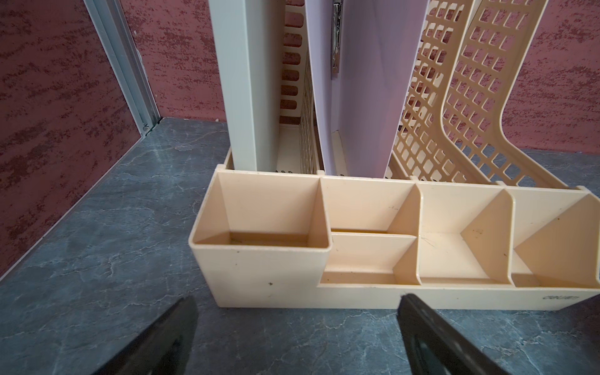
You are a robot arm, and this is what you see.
- Still short of the tall beige plastic file rack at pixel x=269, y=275 after the jaws advance 0.7 in straight ahead? Yes or no?
- yes
- Which way should I jog the tool to line it up with the tall beige plastic file rack, left or right?
- Left, that's it.
